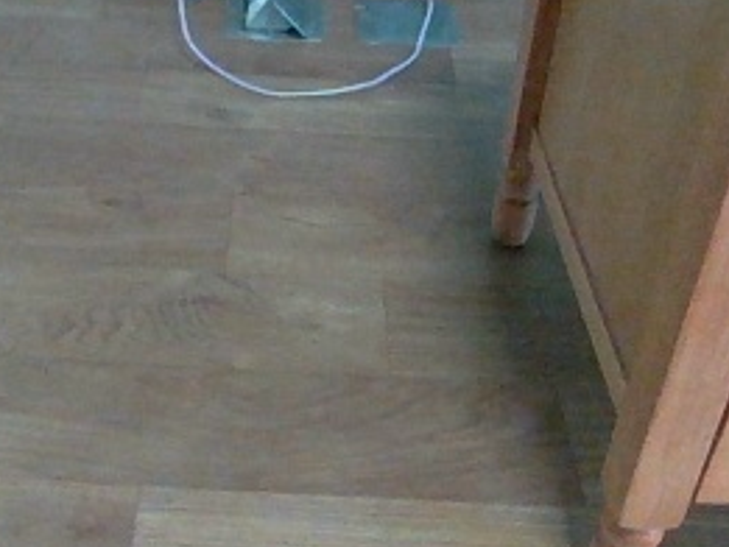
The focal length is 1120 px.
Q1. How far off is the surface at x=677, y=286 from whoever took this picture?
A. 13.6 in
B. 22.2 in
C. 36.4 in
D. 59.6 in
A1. B

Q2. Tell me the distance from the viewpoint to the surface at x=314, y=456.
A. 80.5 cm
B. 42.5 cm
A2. A

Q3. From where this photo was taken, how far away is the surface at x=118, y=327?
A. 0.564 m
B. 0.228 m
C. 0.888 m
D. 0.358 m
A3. C

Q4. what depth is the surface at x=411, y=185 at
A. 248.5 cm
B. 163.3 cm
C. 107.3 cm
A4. C

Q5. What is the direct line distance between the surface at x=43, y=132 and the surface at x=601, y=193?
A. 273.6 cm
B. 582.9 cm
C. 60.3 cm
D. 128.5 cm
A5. C

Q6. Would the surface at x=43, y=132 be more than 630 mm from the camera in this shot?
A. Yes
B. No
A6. A

